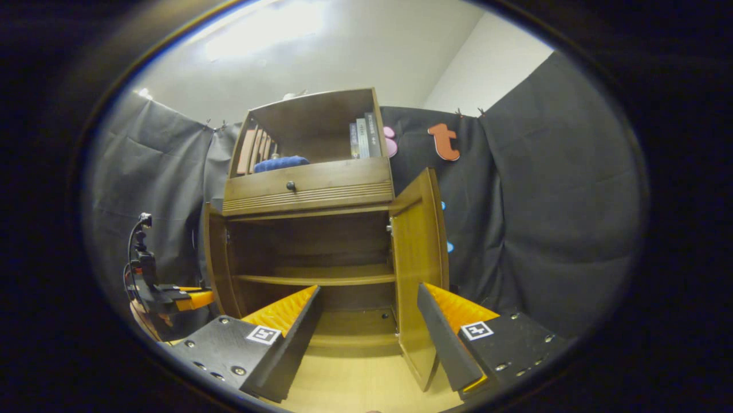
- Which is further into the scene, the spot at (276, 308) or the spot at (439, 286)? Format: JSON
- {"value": "spot at (439, 286)"}
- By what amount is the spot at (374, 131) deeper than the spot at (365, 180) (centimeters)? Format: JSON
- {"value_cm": 14.4}
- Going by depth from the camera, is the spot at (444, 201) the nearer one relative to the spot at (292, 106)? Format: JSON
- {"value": false}
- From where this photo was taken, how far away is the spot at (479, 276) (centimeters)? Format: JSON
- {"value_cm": 84.7}
